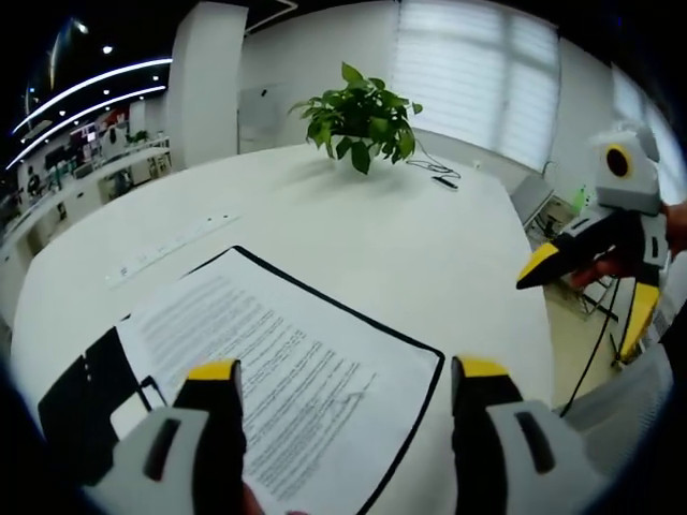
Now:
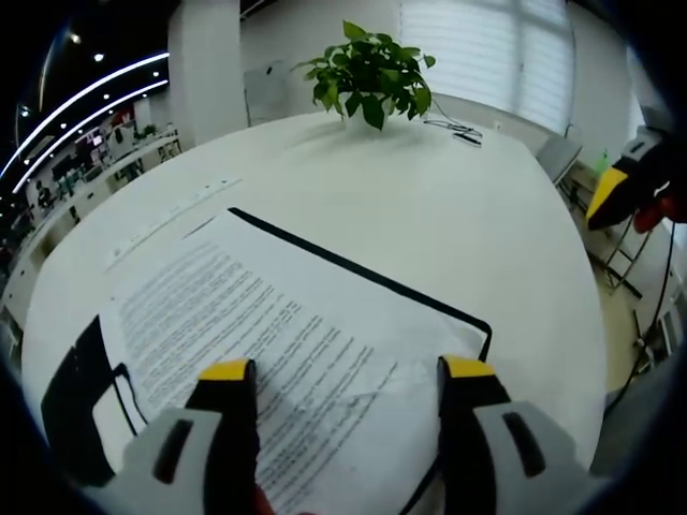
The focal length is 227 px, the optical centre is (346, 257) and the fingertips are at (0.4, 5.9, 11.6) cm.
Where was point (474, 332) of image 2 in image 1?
[433, 357]
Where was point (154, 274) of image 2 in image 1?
[173, 299]
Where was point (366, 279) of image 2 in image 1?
[353, 316]
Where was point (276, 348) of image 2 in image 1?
[288, 363]
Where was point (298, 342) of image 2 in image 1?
[306, 360]
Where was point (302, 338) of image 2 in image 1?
[308, 357]
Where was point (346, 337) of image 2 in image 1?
[339, 357]
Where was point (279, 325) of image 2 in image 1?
[290, 347]
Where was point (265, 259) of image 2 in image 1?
[273, 294]
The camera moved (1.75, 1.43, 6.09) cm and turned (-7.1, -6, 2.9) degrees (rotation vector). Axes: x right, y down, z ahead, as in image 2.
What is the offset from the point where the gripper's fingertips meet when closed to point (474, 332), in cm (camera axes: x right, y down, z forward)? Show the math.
Same point in image 1: (433, 357)
Lens distortion: too large to triangulate
Depth ≈ 12.9 cm
Right of the camera ≈ 8.6 cm
Down from the camera ≈ 5.1 cm
Offset = (right, down, depth) - fingertips = (8.6, 5.1, 12.9) - (0.4, 5.9, 11.6) = (8.2, -0.8, 1.3) cm
If I closed now, would that point be between the fingertips? no
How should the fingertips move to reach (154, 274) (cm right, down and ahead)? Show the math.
Same point in image 1: (173, 299)
Lens distortion: too large to triangulate
Depth ≈ 17.2 cm
Right of the camera ≈ -20.0 cm
Down from the camera ≈ 1.7 cm
Offset = (right, down, depth) - fingertips = (-20.0, 1.7, 17.2) - (0.4, 5.9, 11.6) = (-20.4, -4.2, 5.6) cm
If I closed now, would that point be between the fingertips? no
